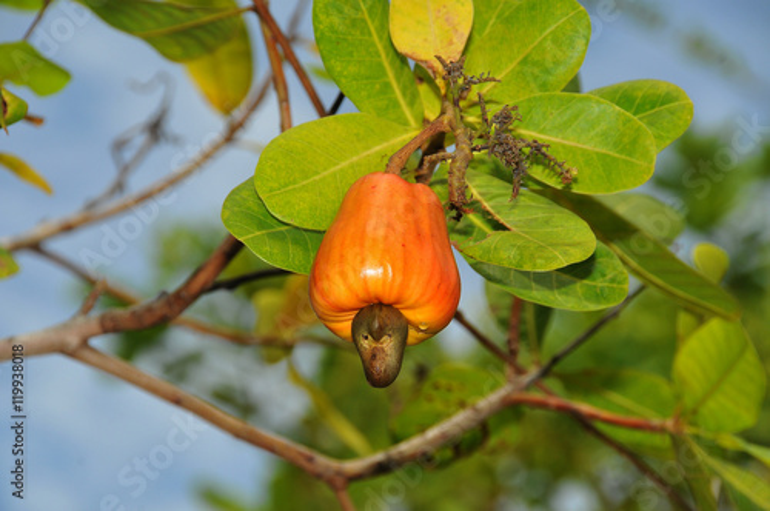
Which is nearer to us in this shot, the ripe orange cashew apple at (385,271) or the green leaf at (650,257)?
ripe orange cashew apple

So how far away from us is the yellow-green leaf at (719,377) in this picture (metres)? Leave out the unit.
0.745

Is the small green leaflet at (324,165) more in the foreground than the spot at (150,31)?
yep

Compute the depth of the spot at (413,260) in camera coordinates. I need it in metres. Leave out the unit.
0.491

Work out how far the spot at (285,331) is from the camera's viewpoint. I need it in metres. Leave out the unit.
0.916

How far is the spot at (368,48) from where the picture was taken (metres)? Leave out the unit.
0.550

